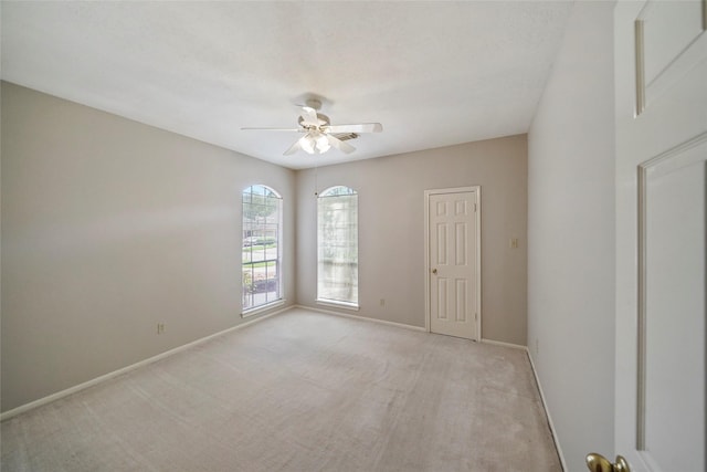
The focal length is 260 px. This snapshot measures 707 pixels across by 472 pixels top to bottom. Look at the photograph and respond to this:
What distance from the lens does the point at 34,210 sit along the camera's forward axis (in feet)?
6.98

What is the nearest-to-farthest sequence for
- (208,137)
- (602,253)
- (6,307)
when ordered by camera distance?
(602,253) → (6,307) → (208,137)

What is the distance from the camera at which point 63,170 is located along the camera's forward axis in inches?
89.3

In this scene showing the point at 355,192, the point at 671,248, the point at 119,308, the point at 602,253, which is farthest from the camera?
the point at 355,192

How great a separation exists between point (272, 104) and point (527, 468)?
3.33 meters

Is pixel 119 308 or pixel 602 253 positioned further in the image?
pixel 119 308

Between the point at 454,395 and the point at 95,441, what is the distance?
108 inches

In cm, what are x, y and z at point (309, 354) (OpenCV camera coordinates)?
(-52, 140, 303)

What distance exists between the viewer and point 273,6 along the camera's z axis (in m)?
1.37

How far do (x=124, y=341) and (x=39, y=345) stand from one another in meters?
0.59

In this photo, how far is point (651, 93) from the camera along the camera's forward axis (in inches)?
20.1

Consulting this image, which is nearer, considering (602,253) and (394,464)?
(602,253)

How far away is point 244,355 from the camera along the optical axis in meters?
3.00

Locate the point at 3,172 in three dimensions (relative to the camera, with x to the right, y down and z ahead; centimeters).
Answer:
(-272, -49, 199)

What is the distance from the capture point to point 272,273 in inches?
177

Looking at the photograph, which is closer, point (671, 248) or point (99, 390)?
point (671, 248)

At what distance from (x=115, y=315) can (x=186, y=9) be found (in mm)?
2806

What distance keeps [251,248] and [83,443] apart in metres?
2.67

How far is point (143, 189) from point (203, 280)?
1289mm

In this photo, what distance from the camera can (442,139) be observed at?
332 cm

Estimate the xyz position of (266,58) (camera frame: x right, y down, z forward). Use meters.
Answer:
(-0.60, -1.22, 1.75)

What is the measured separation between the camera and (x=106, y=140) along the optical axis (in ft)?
8.30

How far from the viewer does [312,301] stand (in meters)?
4.71
